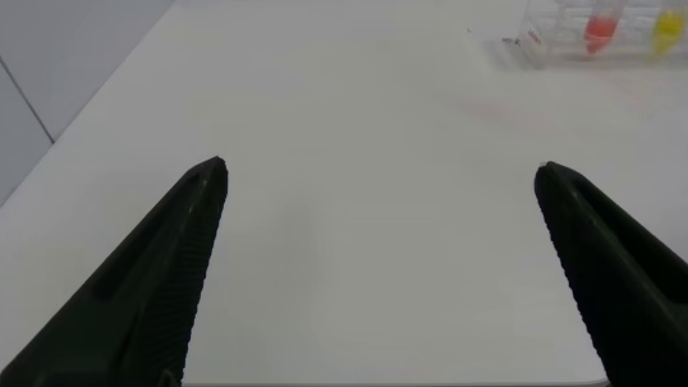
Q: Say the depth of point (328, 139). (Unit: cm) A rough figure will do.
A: ~36 cm
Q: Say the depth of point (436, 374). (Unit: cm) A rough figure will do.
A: ~22 cm
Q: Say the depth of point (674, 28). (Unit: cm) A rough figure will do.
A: ~43 cm
